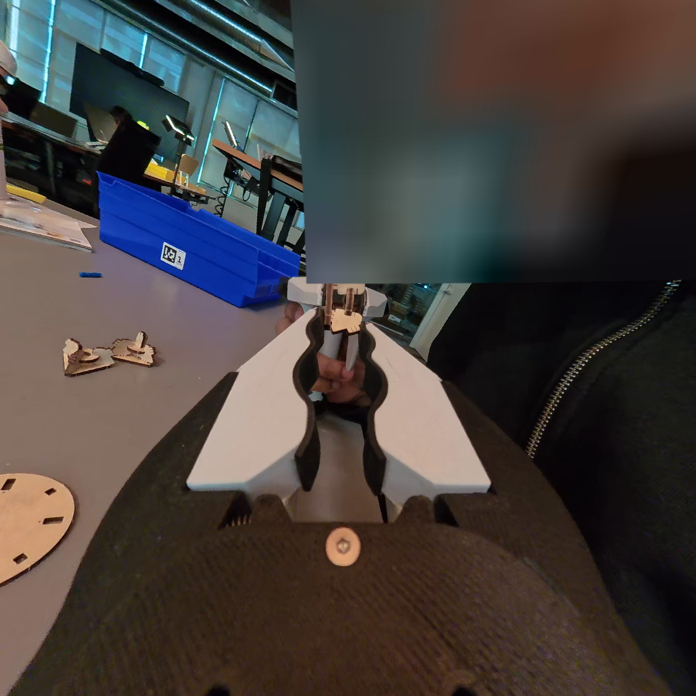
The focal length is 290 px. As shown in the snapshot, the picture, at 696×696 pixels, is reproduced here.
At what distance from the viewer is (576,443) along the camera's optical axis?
176 mm

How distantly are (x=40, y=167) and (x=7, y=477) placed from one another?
2.816 metres

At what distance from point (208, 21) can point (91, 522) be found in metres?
6.184

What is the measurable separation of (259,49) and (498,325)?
585.6 centimetres

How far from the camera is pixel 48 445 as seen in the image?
6.19 inches

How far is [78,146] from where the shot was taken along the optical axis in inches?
80.30

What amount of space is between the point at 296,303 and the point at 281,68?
18.991 feet

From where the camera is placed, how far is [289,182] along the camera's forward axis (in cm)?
153.3

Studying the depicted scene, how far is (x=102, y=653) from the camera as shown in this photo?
0.129 feet

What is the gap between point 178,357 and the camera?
0.927 ft

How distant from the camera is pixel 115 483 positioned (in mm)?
154

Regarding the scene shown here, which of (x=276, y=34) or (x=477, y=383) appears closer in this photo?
(x=477, y=383)

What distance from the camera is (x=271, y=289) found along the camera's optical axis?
0.521 m

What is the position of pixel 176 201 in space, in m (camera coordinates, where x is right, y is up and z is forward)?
(-0.357, 0.307, 0.609)

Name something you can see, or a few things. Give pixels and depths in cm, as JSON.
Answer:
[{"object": "table", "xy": [150, 395], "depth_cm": 22.2}, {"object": "blue bin", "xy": [195, 241], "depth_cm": 45.3}, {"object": "small wooden assembly", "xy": [344, 320], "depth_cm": 14.2}, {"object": "round wooden disc", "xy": [30, 523], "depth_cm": 12.3}]

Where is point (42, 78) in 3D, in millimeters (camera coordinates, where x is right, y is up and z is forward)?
(-5001, 4408, 4776)

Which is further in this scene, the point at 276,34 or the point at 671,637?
the point at 276,34

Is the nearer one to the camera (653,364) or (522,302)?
(653,364)
